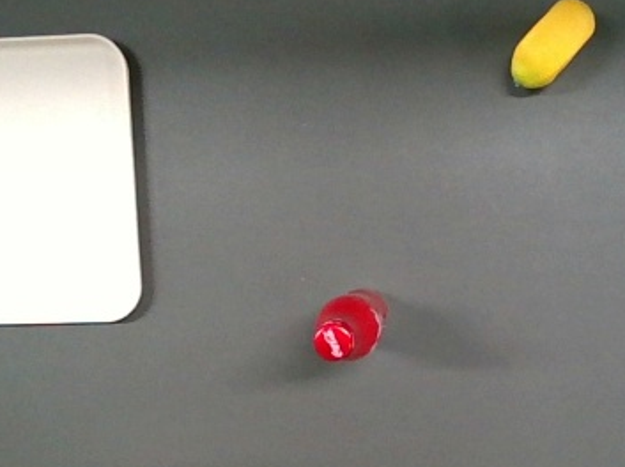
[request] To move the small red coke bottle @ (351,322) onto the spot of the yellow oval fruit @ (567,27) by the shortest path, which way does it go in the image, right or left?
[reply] right
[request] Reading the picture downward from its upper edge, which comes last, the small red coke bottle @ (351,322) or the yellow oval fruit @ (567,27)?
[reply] the small red coke bottle
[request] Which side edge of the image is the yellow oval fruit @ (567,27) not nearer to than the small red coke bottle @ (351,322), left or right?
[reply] left
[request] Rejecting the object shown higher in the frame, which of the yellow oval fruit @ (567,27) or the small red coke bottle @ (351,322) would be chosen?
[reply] the small red coke bottle
